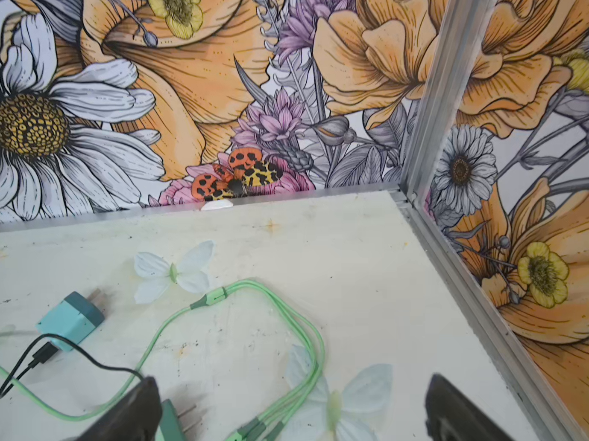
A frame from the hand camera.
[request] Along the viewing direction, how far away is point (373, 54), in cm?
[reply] Approximately 39.5 centimetres.
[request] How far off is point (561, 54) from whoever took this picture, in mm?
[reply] Approximately 276 millimetres.
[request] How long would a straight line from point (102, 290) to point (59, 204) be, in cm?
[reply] Approximately 20.8 centimetres.
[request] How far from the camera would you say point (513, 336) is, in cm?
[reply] Approximately 35.1 centimetres.
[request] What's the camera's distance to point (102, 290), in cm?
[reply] Approximately 34.8 centimetres.
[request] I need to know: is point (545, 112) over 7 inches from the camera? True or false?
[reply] True.
